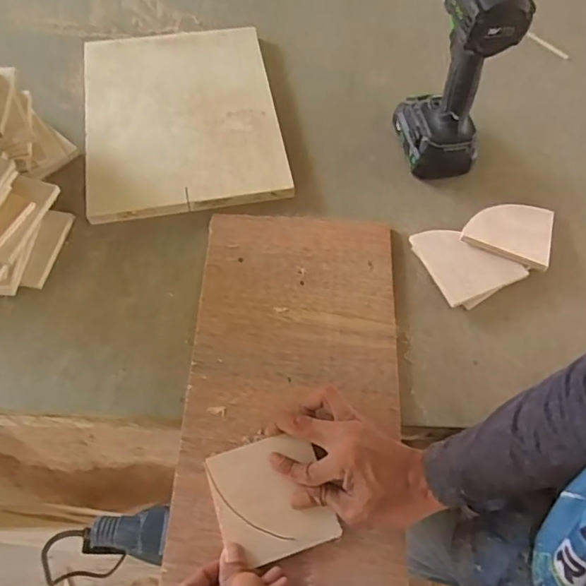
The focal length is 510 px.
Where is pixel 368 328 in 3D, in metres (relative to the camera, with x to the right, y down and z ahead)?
(0.082, 0.038, 0.550)

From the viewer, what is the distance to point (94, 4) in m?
0.787

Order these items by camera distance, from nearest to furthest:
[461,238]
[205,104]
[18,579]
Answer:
1. [461,238]
2. [205,104]
3. [18,579]

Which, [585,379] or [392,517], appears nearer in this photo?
[585,379]

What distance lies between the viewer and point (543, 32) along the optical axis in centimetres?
80.8

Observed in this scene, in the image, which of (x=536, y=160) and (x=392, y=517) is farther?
(x=536, y=160)

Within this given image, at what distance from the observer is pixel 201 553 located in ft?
1.468

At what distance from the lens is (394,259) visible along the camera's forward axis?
602mm

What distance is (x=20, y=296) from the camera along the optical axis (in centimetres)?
55.7

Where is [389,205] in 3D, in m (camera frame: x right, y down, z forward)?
(0.121, -0.110, 0.641)

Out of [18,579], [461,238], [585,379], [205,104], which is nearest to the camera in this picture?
[585,379]

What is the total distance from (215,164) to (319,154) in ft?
0.463

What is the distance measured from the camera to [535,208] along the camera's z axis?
2.069ft

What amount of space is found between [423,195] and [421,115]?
0.319ft

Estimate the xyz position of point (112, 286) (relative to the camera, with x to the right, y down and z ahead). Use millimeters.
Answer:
(-201, -7, 571)

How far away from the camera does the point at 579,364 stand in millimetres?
378

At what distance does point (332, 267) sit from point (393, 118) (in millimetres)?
246

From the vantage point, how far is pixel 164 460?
110.8 cm

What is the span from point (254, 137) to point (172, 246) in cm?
18.5

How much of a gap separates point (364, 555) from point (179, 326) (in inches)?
11.40

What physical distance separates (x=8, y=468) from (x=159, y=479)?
1.028 ft

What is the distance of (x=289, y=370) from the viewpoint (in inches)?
20.73

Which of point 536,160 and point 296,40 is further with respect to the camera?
point 296,40
